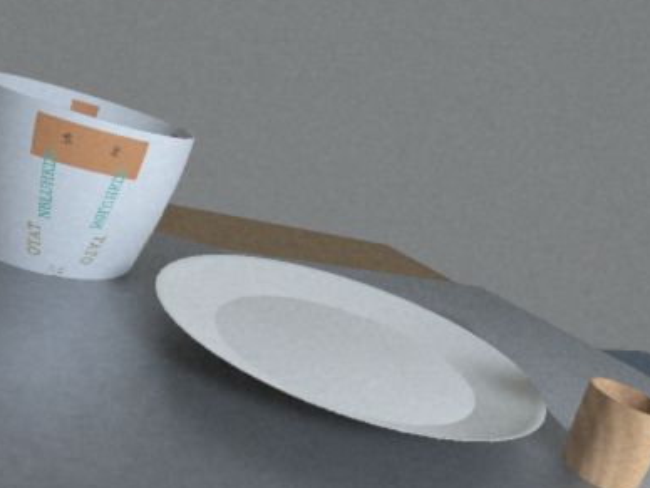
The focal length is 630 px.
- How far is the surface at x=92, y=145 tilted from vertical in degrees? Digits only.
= 4
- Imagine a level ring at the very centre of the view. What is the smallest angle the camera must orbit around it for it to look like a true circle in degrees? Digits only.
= 79
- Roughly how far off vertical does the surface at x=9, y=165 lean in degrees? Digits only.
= 8
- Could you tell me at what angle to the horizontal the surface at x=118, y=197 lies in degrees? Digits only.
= 81
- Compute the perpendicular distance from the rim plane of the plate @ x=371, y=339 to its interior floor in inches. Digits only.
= 0.7
